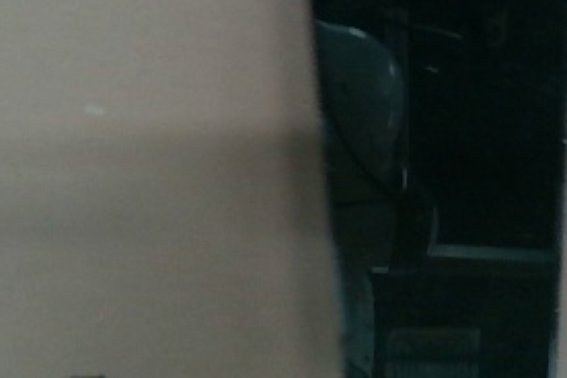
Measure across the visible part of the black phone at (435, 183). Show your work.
Physical size ≈ 7.0 cm
Edges: (326, 188), (564, 179)
Size in pixels = sqrt((564 - 326)^2 + (188 - 179)^2) = 238 px
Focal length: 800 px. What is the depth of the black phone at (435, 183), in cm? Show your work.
Distance from the camera = focal length * physical size / size in pixels = 800 * 7.0 / 238 = 23.5 cm
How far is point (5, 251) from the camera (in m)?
0.248
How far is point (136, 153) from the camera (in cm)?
23.7
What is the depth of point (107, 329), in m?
0.263
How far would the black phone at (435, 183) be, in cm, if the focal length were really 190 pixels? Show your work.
Distance from the camera = focal length * physical size / size in pixels = 190 * 7.0 / 238 = 5.6 cm
